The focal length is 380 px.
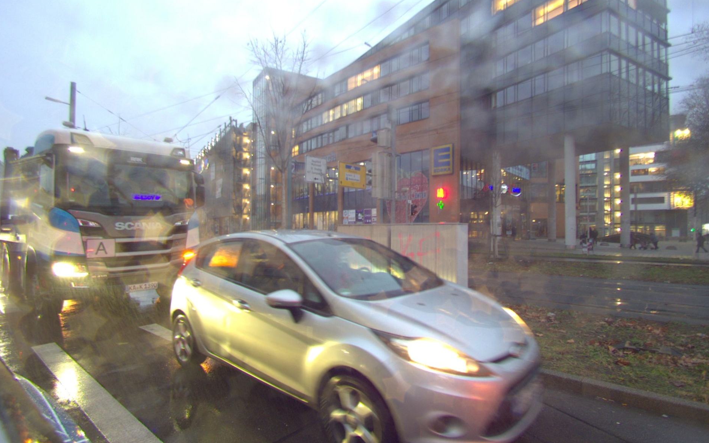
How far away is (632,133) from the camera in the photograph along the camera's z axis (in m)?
33.3

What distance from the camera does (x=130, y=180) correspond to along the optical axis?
7947 millimetres

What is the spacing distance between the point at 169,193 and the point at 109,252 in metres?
1.91

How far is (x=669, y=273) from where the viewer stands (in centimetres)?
1432

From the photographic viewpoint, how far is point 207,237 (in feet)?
13.7

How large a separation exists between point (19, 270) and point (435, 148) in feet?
122

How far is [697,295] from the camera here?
9.77 metres

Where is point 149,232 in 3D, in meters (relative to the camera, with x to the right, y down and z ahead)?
(-3.58, 0.18, 6.51)

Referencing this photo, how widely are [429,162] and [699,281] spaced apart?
98.5ft

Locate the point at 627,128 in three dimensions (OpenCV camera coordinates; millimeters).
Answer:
(22686, -7491, 31582)

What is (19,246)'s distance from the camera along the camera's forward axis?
7.86m

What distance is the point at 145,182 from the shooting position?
7.40 meters

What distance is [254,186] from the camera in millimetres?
69673

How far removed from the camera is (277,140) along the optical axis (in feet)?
26.8

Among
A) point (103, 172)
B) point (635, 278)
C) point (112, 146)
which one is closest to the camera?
point (112, 146)

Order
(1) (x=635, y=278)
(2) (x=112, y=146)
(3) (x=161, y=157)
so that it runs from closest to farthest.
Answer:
1. (2) (x=112, y=146)
2. (3) (x=161, y=157)
3. (1) (x=635, y=278)

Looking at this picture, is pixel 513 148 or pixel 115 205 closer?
pixel 115 205

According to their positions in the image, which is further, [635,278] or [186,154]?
[635,278]

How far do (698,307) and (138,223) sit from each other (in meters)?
11.3

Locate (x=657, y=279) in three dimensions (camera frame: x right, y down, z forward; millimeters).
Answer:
(10002, 1854, 12553)

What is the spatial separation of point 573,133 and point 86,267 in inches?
1421

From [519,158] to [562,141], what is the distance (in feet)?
26.8
